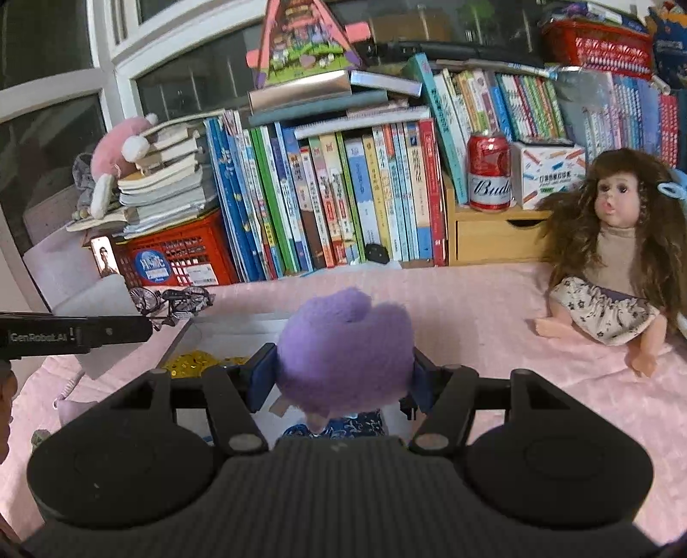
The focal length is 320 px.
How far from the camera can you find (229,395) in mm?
75

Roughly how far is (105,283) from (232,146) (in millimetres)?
331

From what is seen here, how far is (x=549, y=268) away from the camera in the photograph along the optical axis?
0.419 meters

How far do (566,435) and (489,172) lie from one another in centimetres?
41.7

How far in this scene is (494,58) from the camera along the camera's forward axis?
36.8 centimetres

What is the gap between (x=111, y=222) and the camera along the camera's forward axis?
1.621 ft

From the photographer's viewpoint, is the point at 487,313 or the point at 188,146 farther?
the point at 188,146

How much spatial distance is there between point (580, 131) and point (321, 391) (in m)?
0.523

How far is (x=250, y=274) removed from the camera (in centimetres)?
56.4

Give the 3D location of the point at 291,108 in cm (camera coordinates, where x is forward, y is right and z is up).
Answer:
(42.7, -7.2, 24.6)

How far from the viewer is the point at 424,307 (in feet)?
1.365

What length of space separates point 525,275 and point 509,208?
0.104 metres

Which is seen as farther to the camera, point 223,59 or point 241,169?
point 223,59

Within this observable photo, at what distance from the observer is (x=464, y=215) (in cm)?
44.6

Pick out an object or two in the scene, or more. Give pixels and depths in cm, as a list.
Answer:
- purple plush (344,348): 11.6 cm

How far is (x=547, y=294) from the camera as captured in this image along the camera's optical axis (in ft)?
1.223

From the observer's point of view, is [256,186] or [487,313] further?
[256,186]

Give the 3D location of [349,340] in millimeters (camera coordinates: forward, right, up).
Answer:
(118, 4, -25)
